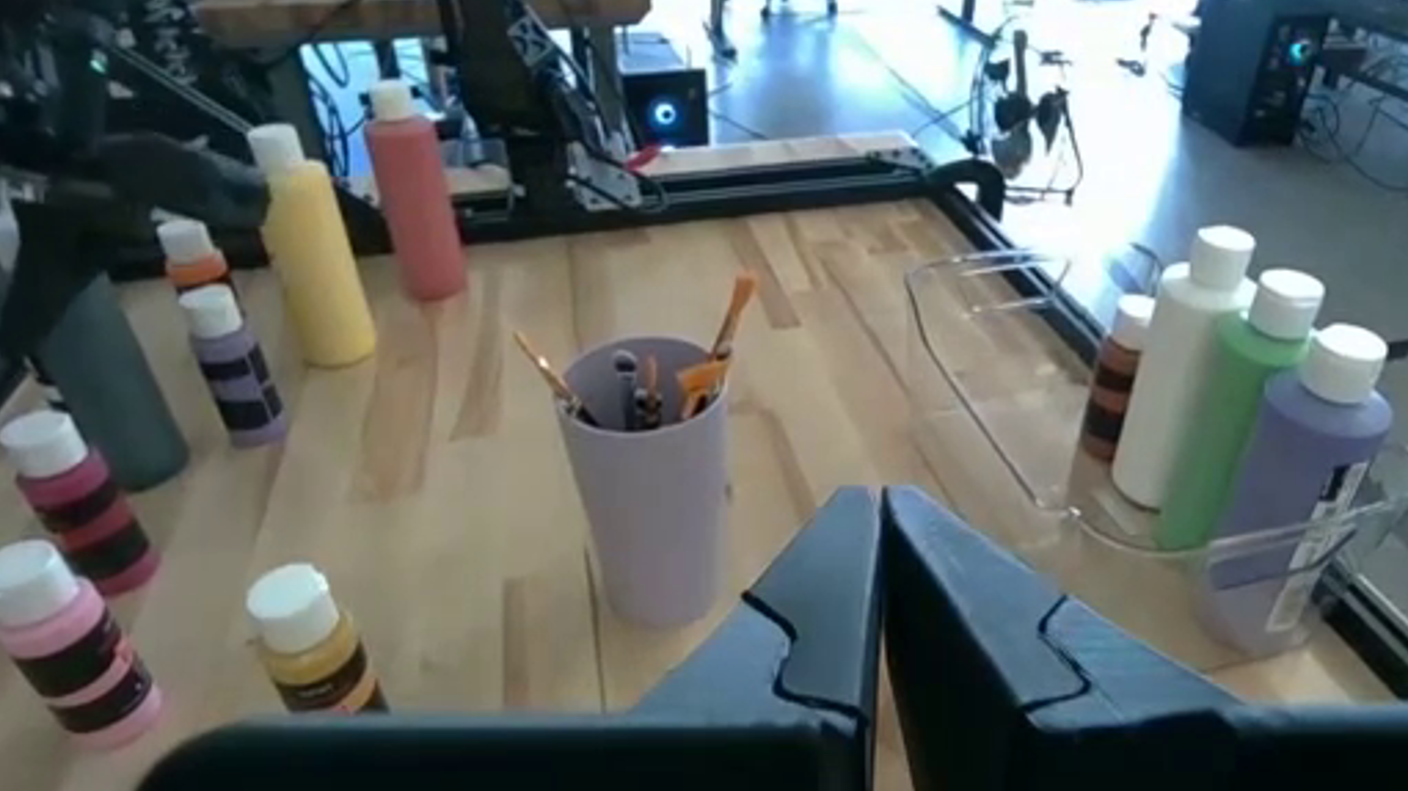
length the yellow bottle at (304, 224) please
=> ~16.5 cm.
Is the purple bottle at (230, 359) farther from the camera than the white cap at (23, 580), or is it the other way around?
=> The purple bottle.
Which is closer: the yellow bottle at (304, 224), the pink bottle at (64, 643)?
=> The pink bottle.
